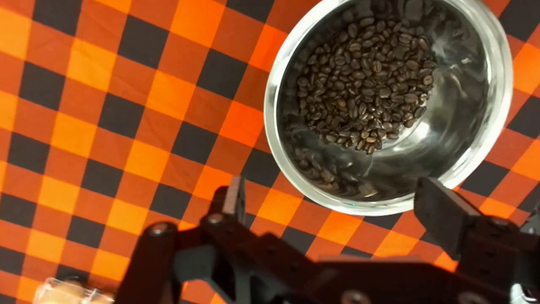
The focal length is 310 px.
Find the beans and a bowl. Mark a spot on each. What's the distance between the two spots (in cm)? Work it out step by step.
Beans: at (366, 85), depth ≈ 28.8 cm
Bowl: at (457, 126), depth ≈ 28.7 cm
Difference in the image plane ≈ 9.2 cm
Depth difference = 28.8 - 28.7 = 0.1 cm
Distance = √(difference in the image plane² + depth difference²) = √(9.2² + 0.1²) = 9.2 cm
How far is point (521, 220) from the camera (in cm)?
37.8
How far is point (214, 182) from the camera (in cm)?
35.6
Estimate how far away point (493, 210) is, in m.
0.372
